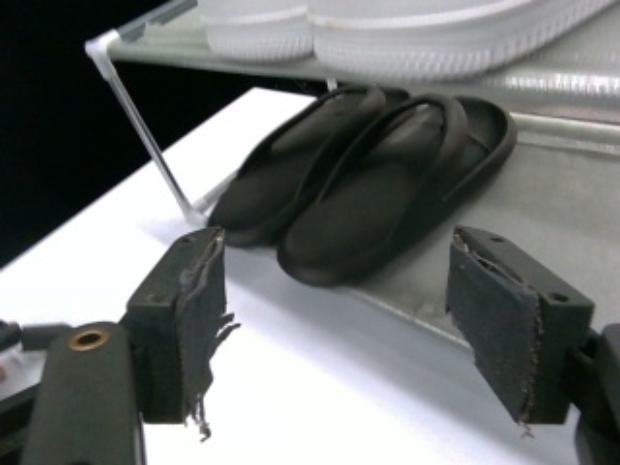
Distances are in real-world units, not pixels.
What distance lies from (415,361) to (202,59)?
231mm

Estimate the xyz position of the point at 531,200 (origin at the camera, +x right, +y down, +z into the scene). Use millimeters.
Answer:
(182, -26, 348)

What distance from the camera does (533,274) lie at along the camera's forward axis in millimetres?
80

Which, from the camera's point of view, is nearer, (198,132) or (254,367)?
(254,367)

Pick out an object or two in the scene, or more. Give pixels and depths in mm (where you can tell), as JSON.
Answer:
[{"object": "black slippers", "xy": [367, 185], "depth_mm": 370}, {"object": "sneakers", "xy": [396, 30]}]

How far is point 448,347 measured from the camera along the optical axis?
0.281 m

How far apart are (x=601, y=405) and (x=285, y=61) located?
178 millimetres

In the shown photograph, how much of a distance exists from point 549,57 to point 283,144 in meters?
0.320

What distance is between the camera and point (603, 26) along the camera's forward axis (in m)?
0.142

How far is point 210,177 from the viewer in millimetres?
506

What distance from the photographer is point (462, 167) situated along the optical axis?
0.350m

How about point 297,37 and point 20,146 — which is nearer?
point 297,37

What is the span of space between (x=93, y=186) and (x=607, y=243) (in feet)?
3.336

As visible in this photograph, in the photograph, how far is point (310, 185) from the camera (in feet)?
1.246

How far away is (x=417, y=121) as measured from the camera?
0.427m

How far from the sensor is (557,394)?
0.077 m

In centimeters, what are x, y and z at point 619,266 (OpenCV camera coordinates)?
(20.9, 2.3, 28.7)

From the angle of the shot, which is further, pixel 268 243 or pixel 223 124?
pixel 223 124
